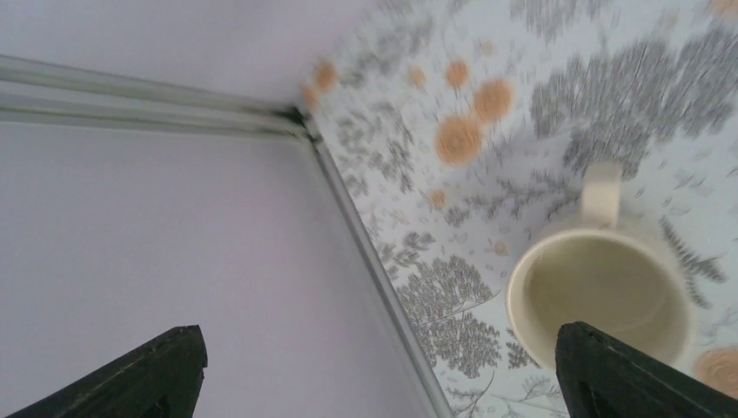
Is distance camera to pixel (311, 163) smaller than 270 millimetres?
no
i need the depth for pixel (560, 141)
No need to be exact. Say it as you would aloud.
two hundred seventy-two millimetres
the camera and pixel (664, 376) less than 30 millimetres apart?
no
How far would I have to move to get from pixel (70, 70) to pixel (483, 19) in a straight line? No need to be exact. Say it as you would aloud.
three hundred six millimetres
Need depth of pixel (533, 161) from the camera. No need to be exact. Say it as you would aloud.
two hundred eighty-three millimetres
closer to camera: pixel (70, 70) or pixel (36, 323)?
pixel (36, 323)
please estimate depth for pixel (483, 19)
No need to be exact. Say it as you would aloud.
two hundred ninety-four millimetres
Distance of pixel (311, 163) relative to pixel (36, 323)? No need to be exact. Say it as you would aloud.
two hundred eighty-four millimetres
